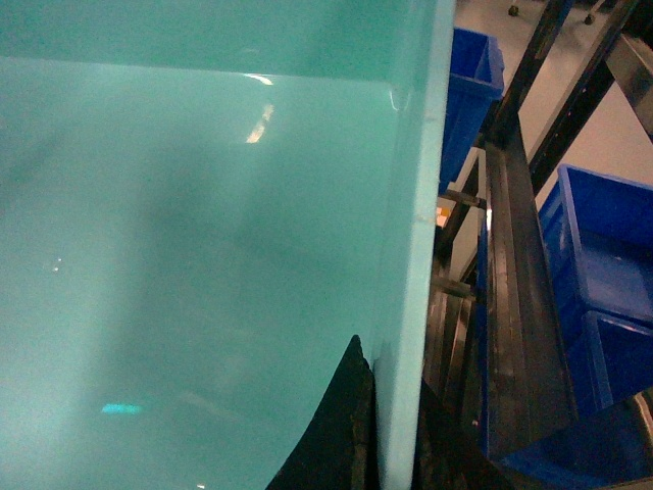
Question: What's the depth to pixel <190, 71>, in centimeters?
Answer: About 20.3 cm

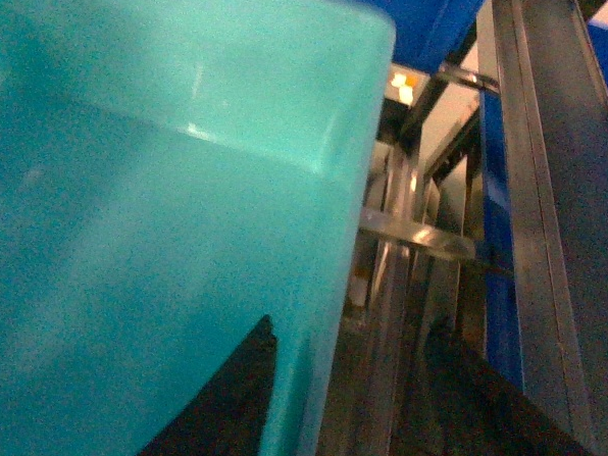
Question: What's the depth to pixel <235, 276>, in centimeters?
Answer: About 18.3 cm

